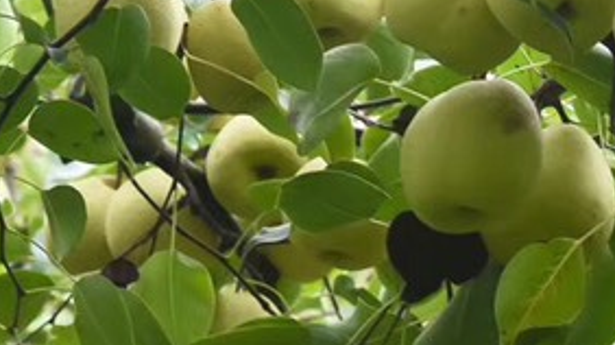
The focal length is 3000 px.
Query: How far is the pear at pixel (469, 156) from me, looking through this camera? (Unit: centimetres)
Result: 156.5
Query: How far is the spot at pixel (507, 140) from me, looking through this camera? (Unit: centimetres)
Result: 156.6
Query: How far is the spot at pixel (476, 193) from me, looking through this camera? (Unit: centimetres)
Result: 157.0
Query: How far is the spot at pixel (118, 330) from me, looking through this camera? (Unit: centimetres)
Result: 158.2
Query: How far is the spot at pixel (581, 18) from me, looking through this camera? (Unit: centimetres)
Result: 154.9
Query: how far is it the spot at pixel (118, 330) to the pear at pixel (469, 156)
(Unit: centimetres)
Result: 20.7
